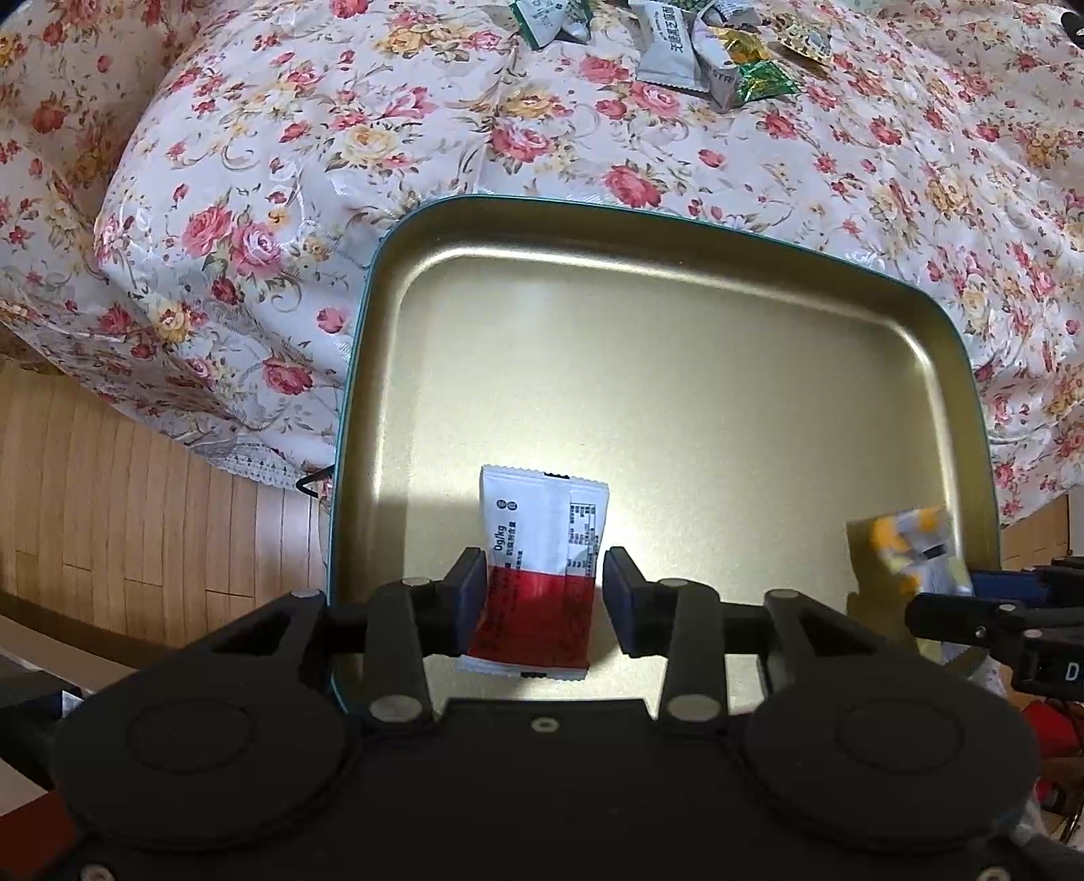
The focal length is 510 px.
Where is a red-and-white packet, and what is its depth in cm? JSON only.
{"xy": [543, 521], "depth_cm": 18.2}
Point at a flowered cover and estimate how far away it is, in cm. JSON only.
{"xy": [927, 160], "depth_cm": 26.1}
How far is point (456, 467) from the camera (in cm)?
19.4
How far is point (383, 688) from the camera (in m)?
0.064
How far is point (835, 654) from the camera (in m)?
0.075
